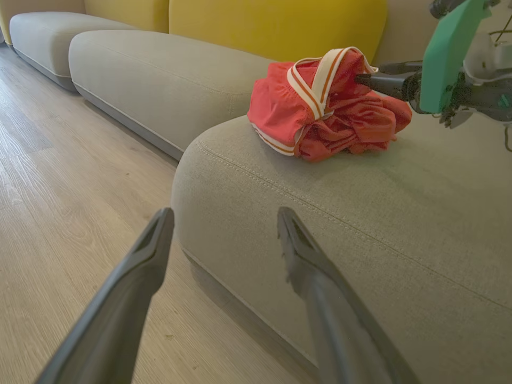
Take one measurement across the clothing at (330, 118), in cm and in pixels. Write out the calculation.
Actual span ≈ 12.5 cm
Edges: (320, 57), (336, 153)
Span in the image = √((336 − 320)² + (153 − 57)²) = 97 px
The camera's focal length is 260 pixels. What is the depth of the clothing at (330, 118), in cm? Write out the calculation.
Distance from the camera = focal length × actual span ÷ span in the image = 260 × 12.5 ÷ 97 = 33.5 cm
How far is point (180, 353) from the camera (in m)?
0.470
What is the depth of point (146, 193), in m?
0.838
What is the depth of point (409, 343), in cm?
26.9
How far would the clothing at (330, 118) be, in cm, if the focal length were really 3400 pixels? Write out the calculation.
Distance from the camera = focal length × actual span ÷ span in the image = 3400 × 12.5 ÷ 97 = 438.1 cm
